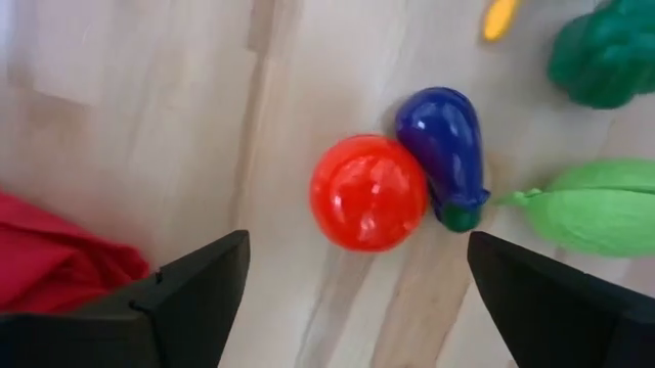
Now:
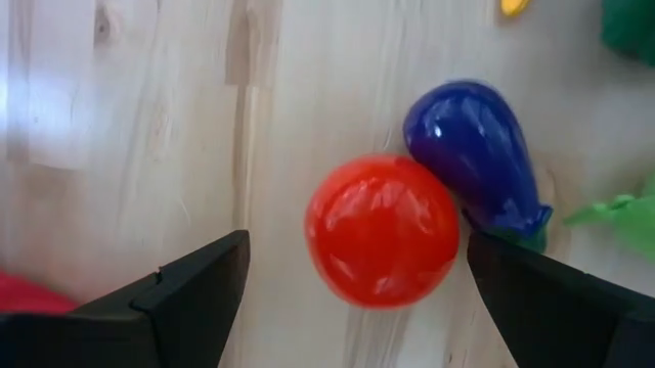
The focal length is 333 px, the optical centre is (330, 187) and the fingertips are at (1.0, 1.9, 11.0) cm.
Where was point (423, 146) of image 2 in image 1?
[409, 135]
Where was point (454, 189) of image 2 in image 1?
[427, 171]
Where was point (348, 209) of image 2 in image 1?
[349, 177]
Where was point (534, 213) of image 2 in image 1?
[478, 195]
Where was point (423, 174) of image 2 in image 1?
[406, 155]
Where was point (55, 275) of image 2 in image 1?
[53, 200]
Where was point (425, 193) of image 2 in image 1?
[407, 171]
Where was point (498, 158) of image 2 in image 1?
[462, 153]
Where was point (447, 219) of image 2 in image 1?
[420, 192]
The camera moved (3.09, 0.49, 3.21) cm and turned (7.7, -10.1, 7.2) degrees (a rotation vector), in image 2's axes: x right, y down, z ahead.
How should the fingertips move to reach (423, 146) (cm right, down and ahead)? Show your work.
In image 1: (409, 135)
Lens distortion: small
Corrected for the turn = (409, 135) rotated by (-7.7, 10.1, -7.2) degrees = (468, 165)
Parallax in x = 468 - 423 = 45 px
Pixels from centre = 468 - 330 = 138 px
Depth = (focal length * move right - pixels from centre * move ahead) / parallax = (333 * 3.09 - 138 * 3.21) / 45 = (1028.97 - 442.98) / 45 = 585.99 / 45 = 13.0 cm
Right of the camera = (x - centre x) * depth / focal length = (423 - 330) * 13.0 / 333 = 3.6 cm
Down from the camera = (y - centre y) * depth / focal length = (146 - 187) * 13.0 / 333 = -1.6 cm
From the fingertips = (right, down, depth) - fingertips = (3.6, -1.6, 13.0) - (1.0, 1.9, 11.0) = (2.6, -3.5, 2.0) cm
Between the fingers? no
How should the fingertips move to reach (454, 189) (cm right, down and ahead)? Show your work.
In image 1: (427, 171)
Lens distortion: small
Corrected for the turn = (427, 171) rotated by (-7.7, 10.1, -7.2) degrees = (495, 199)
Parallax in x = 495 - 454 = 41 px
Pixels from centre = 495 - 330 = 165 px
Depth = (focal length * move right - pixels from centre * move ahead) / parallax = (333 * 3.09 - 165 * 3.21) / 41 = (1028.97 - 529.65) / 41 = 499.32 / 41 = 12.2 cm
Right of the camera = (x - centre x) * depth / focal length = (454 - 330) * 12.2 / 333 = 4.5 cm
Down from the camera = (y - centre y) * depth / focal length = (189 - 187) * 12.2 / 333 = 0.1 cm
From the fingertips = (right, down, depth) - fingertips = (4.5, 0.1, 12.2) - (1.0, 1.9, 11.0) = (3.5, -1.8, 1.2) cm
Between the fingers? no
